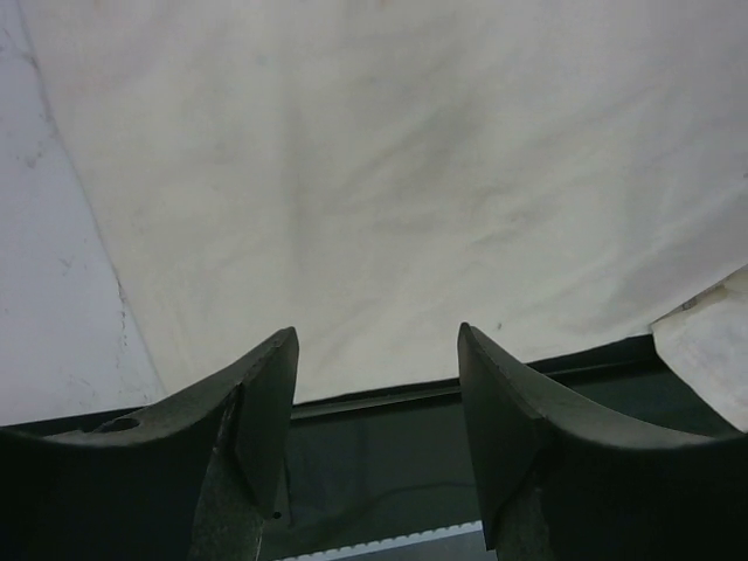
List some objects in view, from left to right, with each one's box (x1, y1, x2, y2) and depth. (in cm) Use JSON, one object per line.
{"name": "white fabric piece", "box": [22, 0, 748, 402], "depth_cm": 26.6}
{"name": "white fabric piece", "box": [652, 270, 748, 431], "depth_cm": 35.7}

